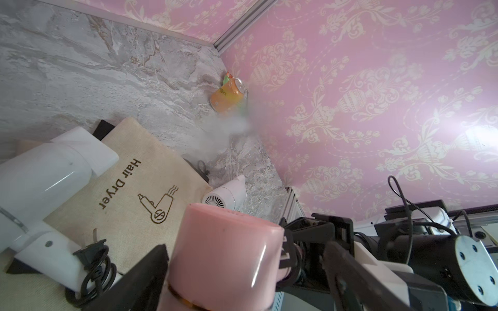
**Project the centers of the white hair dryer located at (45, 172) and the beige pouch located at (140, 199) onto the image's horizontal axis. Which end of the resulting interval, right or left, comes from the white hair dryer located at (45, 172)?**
left

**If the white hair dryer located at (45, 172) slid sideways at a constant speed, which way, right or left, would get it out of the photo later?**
right

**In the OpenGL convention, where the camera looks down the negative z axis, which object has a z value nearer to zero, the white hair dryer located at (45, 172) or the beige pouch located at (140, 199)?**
the white hair dryer

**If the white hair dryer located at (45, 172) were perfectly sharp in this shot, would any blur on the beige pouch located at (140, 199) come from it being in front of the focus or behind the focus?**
behind the focus

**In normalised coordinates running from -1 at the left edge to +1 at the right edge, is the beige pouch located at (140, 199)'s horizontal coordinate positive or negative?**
negative

